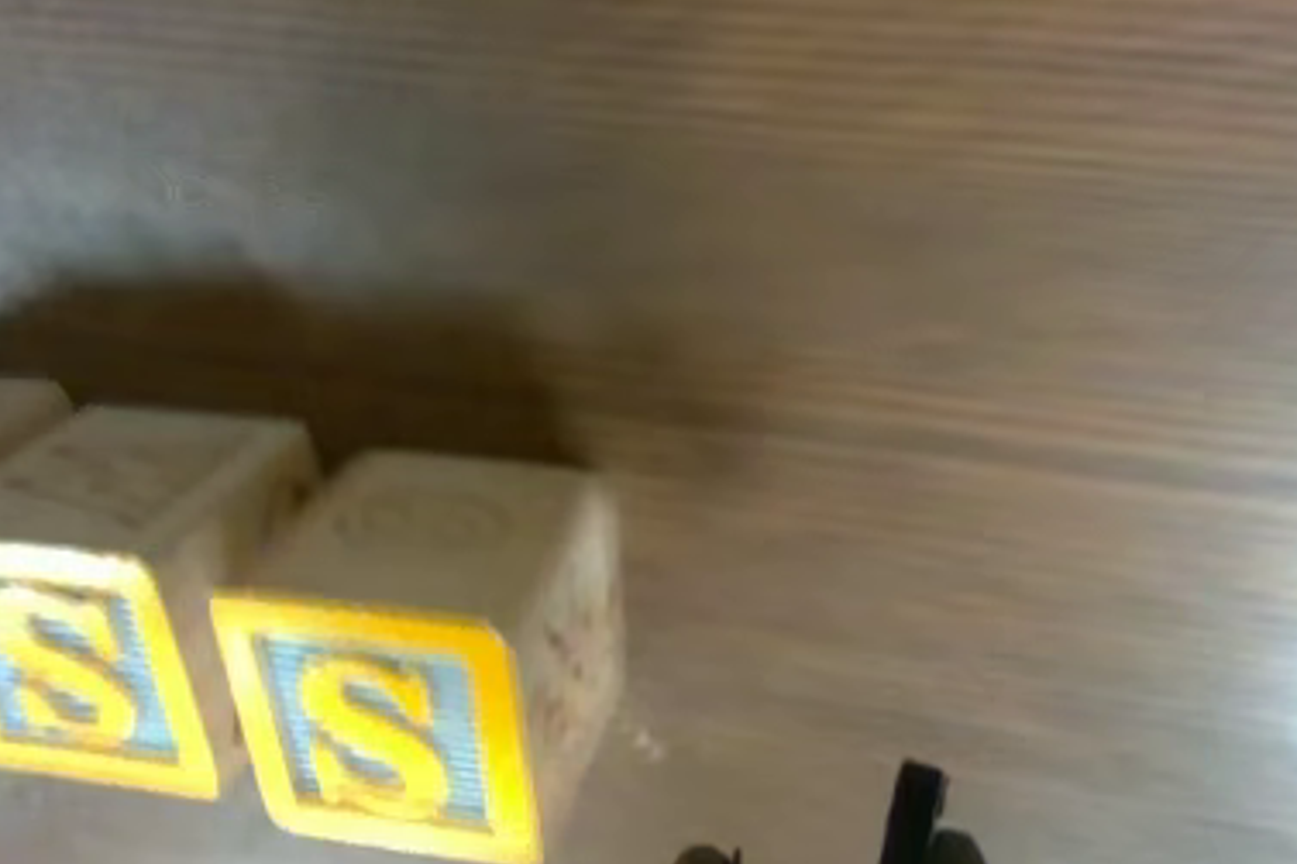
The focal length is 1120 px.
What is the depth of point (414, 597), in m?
0.10
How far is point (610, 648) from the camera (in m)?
0.13
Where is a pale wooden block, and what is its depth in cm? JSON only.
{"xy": [63, 559], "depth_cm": 10.5}
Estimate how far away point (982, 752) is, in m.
0.14
